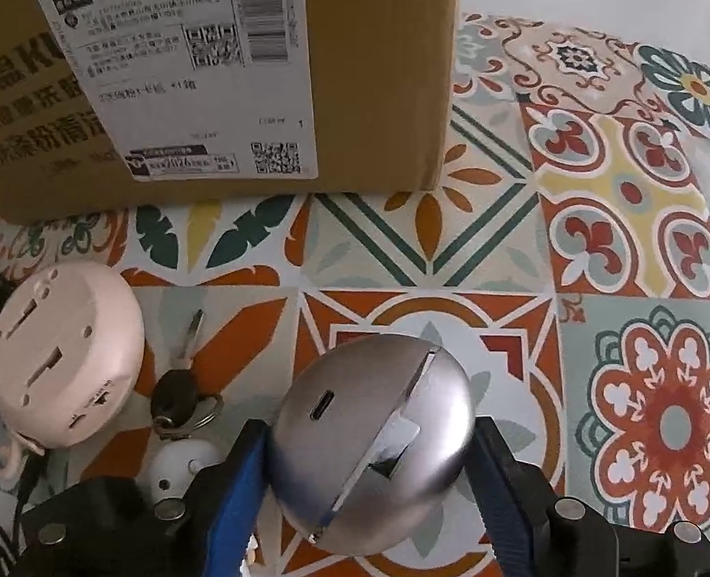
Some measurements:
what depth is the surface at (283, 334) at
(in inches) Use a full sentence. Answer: The range from the camera to the surface at (283, 334) is 5.7 inches.
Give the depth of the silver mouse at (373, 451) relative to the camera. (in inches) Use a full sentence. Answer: The distance between the lens and the silver mouse at (373, 451) is 3.7 inches.
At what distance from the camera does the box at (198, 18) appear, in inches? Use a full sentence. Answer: The estimated depth of the box at (198, 18) from the camera is 3.4 inches.
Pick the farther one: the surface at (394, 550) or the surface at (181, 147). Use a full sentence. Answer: Looking at the surface at (394, 550) and the surface at (181, 147), the one further back is the surface at (181, 147).
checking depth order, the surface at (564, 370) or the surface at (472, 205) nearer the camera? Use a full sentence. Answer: Looking at the surface at (564, 370) and the surface at (472, 205), what sits nearer the lens is the surface at (564, 370).
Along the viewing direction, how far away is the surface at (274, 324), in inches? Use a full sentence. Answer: Along the camera's viewing axis, the surface at (274, 324) is 5.7 inches out.
